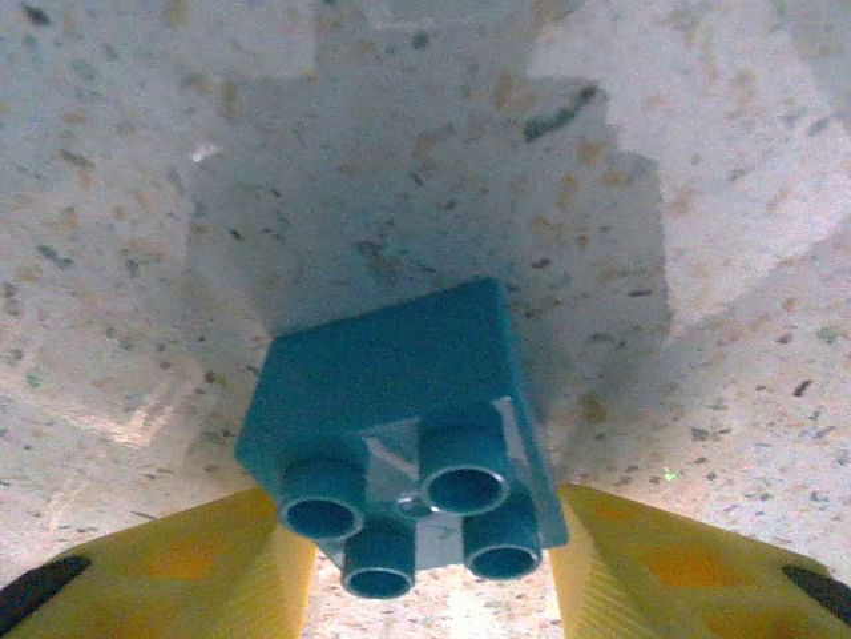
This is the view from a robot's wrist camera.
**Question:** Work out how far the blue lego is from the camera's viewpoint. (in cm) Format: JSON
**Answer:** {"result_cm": 5.4}

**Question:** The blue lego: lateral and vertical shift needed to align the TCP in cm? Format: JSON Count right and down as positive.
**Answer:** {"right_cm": -0.5, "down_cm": -3.7}

